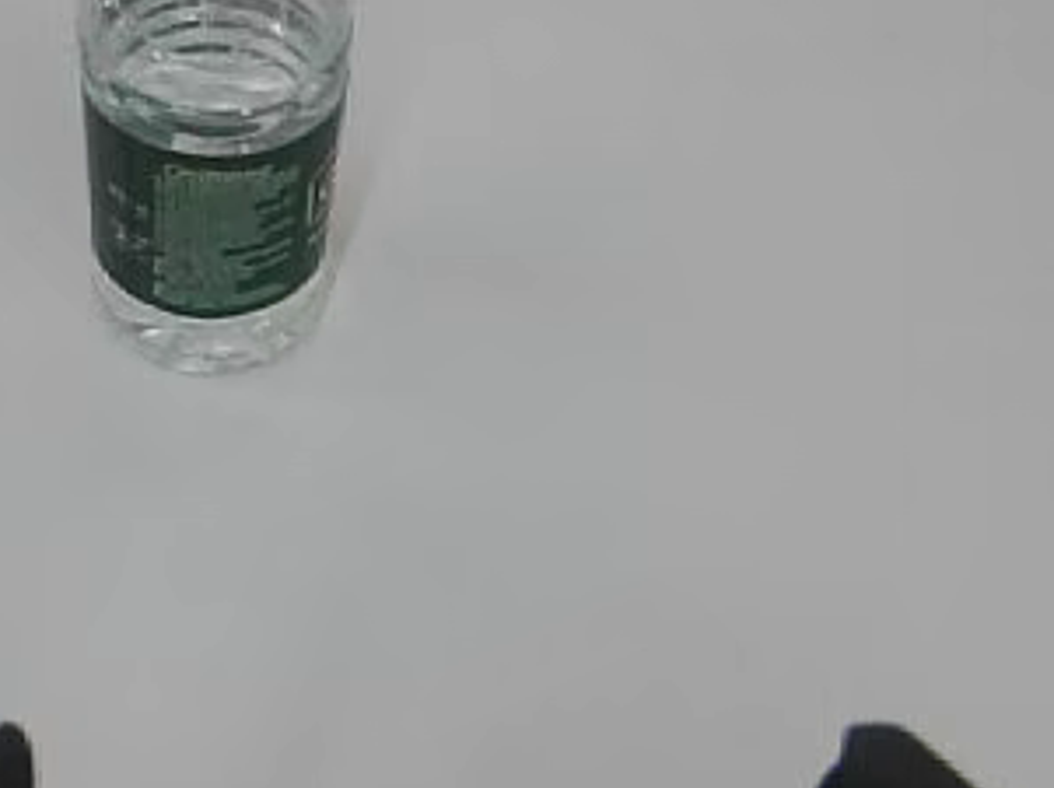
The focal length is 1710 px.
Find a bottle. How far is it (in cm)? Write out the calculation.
Position in the image: (218, 43)
Opposite edges: (82, 10), (355, 10)
Apparent size = 355 - 82 = 273 px
Actual size: about 5.8 cm
Distance = focal length * actual size / apparent size = 1710 * 5.8 / 273 = 36.3 cm
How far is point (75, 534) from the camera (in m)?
0.402
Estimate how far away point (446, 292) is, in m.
0.461
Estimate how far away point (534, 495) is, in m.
0.424
